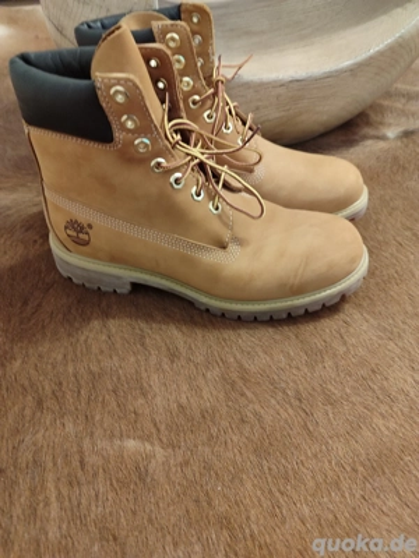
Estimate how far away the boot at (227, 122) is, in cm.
42.3
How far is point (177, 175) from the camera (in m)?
0.270
